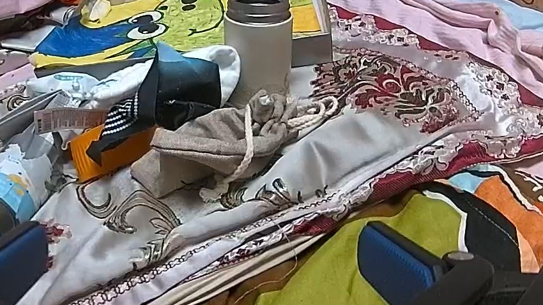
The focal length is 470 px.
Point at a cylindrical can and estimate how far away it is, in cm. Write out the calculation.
Pixel: (259, 21)
Endpoints: (233, 47), (291, 45)
Size in the image = sqrt((291 - 233)^2 + (47 - 45)^2) = 58 px
Actual size: about 5.1 cm
Depth = focal length * actual size / size in the image = 470 * 5.1 / 58 = 41.3 cm
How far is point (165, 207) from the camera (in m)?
0.287
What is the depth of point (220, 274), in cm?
22.7
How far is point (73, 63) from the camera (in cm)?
52.4
